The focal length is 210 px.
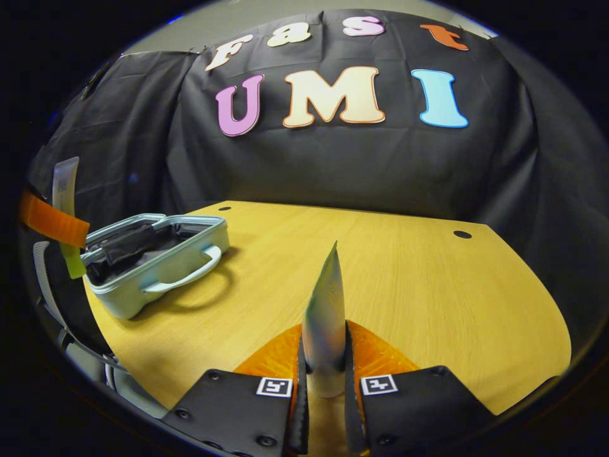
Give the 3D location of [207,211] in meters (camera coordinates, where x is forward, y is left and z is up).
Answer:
(0.809, 0.426, 0.087)

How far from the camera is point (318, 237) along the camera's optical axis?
19.50 inches

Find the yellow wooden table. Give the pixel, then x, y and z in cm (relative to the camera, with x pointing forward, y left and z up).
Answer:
(413, 285), at (28.5, -17.6, -10.7)

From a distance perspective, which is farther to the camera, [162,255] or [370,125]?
[370,125]

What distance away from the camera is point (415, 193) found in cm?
59.3

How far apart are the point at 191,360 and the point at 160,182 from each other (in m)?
1.072

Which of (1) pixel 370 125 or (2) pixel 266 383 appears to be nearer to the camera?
(2) pixel 266 383

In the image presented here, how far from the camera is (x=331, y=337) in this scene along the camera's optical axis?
0.095 metres

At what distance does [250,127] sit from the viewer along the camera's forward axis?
2.337ft

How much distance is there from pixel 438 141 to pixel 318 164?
16.95 inches

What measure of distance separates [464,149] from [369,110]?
0.357 meters

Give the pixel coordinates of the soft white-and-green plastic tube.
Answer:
[324, 317]

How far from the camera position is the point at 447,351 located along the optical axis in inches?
5.95

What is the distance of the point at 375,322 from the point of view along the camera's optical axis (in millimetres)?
224

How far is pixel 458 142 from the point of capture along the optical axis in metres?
0.465

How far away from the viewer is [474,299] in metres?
0.220

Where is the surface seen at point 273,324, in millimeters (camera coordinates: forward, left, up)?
(237, 44, -142)

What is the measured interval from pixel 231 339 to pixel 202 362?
0.182ft

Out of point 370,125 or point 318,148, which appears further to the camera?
point 318,148
